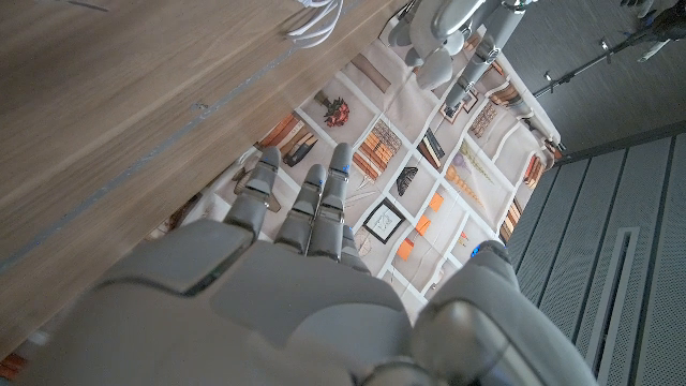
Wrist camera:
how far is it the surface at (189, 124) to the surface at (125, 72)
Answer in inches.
Approx. 5.1 in

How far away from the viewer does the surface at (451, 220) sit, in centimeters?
Approx. 82.4 cm

